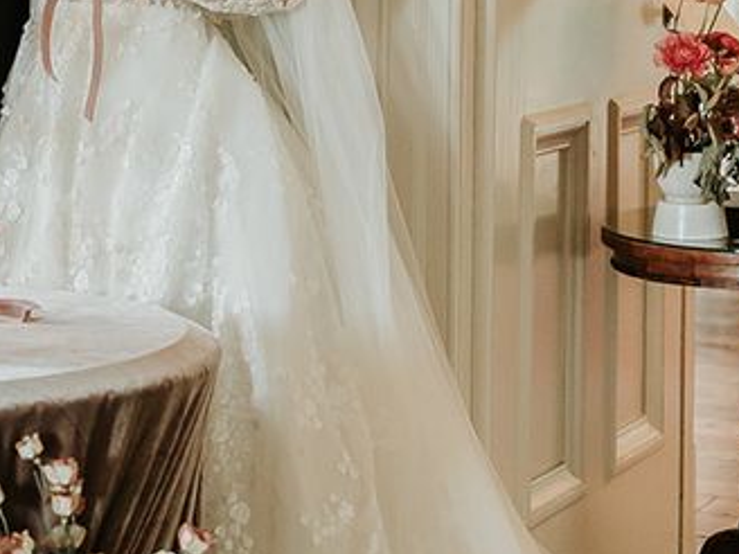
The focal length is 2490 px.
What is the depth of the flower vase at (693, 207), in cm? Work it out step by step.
Edges: (690, 155), (690, 247)
True size ≈ 15.4 cm
Size in the image = 247 - 155 = 92 px
Depth = focal length · true size / size in the image = 2490 · 15.4 / 92 = 416.8 cm
